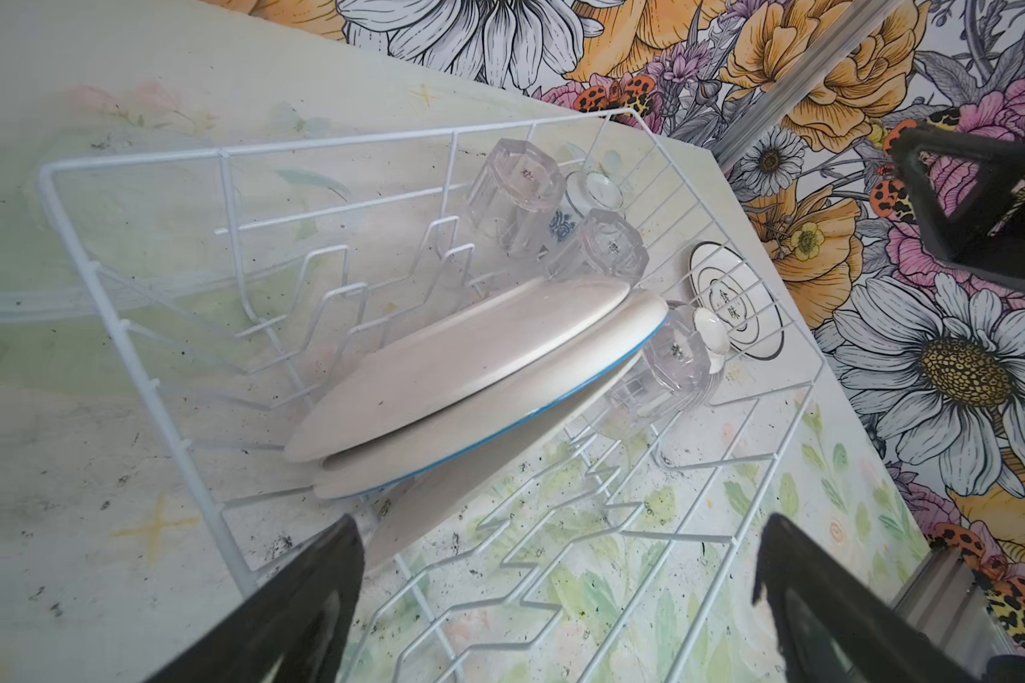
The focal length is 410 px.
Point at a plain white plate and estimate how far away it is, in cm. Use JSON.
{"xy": [407, 451], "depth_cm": 14.4}
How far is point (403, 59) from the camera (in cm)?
49.9
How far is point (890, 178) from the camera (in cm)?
64.5
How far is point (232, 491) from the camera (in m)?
0.23
